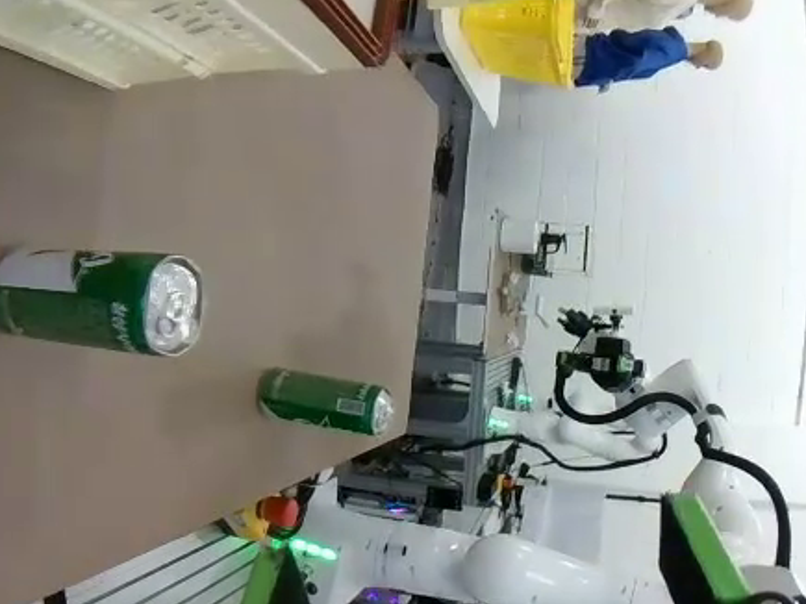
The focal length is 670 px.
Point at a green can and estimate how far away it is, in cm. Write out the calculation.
Location: (310, 399)
Edge pixels: (321, 427), (329, 379)
Size in pixels = √((329 - 321)² + (427 - 379)²) = 49 px
Physical size ≈ 4.8 cm
Distance from the camera = focal length · physical size / size in pixels = 670 · 4.8 / 49 = 65.6 cm
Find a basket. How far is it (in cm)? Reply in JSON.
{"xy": [519, 37], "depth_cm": 125.1}
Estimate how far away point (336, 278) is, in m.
0.83
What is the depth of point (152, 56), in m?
0.34
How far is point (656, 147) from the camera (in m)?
4.40
